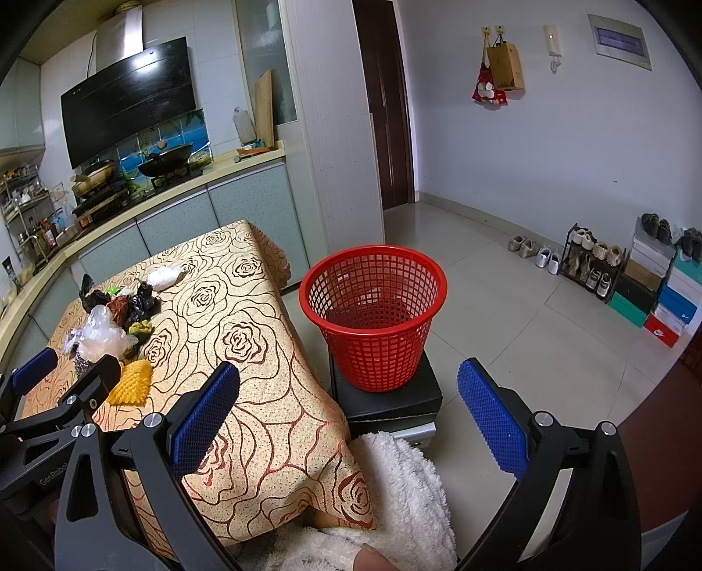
> Guess how far the white fluffy cloth at [395, 492] is from the lens.
A) 23.8 centimeters
B) 64.9 centimeters
C) 39.3 centimeters
A) 23.8 centimeters
> Along the viewing direction, how far away is the black box at [386, 398]?
A) 42.0 centimeters
B) 125.0 centimeters
C) 72.5 centimeters
A) 42.0 centimeters
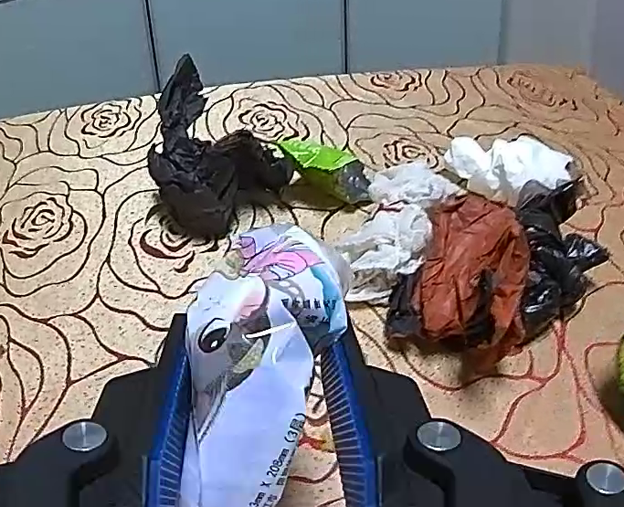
> Guess how far the spot at [79, 478] is from the lens.
A) 12.4 centimeters
B) 6.9 centimeters
C) 22.6 centimeters
D) 40.9 centimeters
B) 6.9 centimeters
> Along the viewing direction, how far away is the white printed tissue pack at [255, 393]?
A) 5.6 centimeters
B) 9.6 centimeters
C) 16.4 centimeters
B) 9.6 centimeters
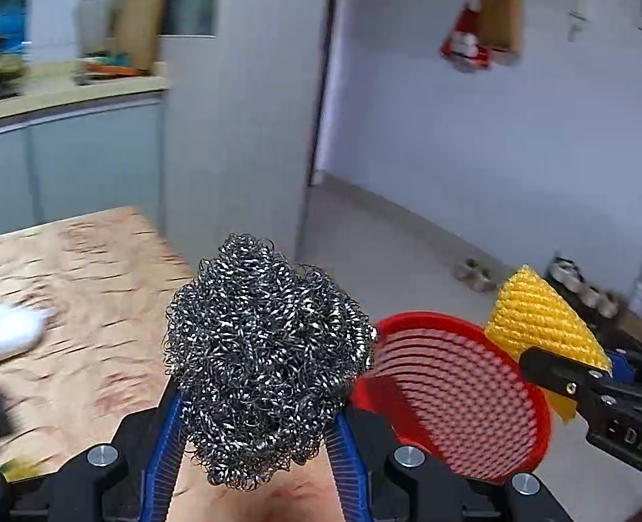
> Guess how far the table at [95, 305] is from the lens.
A) 32.4 centimeters
B) 22.9 centimeters
C) 45.8 centimeters
D) 64.9 centimeters
A) 32.4 centimeters
> Along the viewing direction, how far away is the spot at [410, 134]?
A) 363.3 centimeters
B) 206.6 centimeters
C) 638.6 centimeters
D) 1122.6 centimeters
B) 206.6 centimeters
